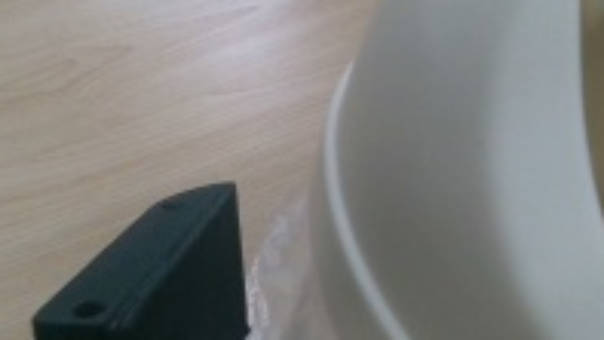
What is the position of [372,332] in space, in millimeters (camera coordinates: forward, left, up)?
(84, -9, -21)

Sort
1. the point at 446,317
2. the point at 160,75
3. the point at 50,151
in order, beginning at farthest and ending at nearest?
the point at 160,75 → the point at 50,151 → the point at 446,317

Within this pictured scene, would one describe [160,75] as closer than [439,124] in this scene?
No

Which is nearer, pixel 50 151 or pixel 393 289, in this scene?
pixel 393 289

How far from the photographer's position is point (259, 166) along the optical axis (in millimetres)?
290

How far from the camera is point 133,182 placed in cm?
28.0

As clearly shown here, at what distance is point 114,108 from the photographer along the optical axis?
0.310 meters

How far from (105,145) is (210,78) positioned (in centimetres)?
6.1

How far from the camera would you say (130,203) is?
0.895ft

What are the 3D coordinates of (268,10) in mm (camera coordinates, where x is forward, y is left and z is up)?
(370, 17, 86)

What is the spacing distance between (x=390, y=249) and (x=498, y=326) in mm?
19

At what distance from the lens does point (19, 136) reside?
0.295 meters

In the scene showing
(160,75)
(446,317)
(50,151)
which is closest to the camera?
(446,317)

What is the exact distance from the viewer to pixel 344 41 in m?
0.355

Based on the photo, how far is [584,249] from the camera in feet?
0.205

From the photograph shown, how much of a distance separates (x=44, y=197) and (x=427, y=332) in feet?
0.745

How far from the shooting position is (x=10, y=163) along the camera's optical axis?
0.285 meters

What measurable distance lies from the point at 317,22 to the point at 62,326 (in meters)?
0.316

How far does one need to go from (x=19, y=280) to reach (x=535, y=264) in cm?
22.1

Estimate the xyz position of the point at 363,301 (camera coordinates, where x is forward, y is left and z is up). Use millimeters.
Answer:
(85, -8, -17)

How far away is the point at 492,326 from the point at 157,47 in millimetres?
297

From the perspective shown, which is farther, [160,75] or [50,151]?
[160,75]

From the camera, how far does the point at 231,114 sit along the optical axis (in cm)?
31.1
